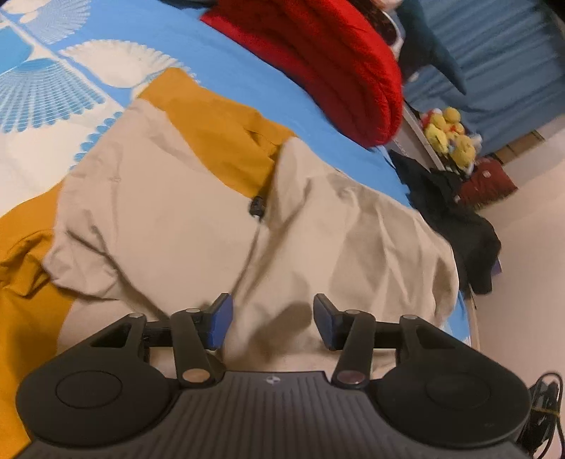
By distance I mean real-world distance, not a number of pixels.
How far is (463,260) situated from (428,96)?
4.282 feet

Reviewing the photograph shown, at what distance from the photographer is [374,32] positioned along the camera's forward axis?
0.45m

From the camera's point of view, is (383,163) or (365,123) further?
(383,163)

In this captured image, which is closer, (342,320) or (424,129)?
(342,320)

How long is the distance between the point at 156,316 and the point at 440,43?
0.89 m

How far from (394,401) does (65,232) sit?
19.3cm

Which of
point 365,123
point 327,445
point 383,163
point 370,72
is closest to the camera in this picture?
point 327,445

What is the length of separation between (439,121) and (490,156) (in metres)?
0.93

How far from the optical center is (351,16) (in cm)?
37.8

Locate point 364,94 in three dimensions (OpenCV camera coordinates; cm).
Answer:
(19.9, -31.6, 50.3)

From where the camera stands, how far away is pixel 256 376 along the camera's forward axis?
6.1cm

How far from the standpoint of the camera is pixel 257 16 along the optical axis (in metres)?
0.41

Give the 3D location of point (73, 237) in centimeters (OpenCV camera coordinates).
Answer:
(-13.4, 0.1, 13.7)

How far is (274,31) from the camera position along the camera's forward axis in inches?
17.29

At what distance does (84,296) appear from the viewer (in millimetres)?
141

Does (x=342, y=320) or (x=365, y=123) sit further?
(x=365, y=123)

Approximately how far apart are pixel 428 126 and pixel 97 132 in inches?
56.27

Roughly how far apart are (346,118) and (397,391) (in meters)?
0.63

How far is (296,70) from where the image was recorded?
0.51 meters

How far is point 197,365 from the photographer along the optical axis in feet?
0.21

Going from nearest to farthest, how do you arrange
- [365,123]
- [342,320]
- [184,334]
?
[184,334] < [342,320] < [365,123]

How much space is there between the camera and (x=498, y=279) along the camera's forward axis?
3.652ft

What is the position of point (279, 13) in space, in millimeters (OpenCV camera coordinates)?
(7, -454, 393)
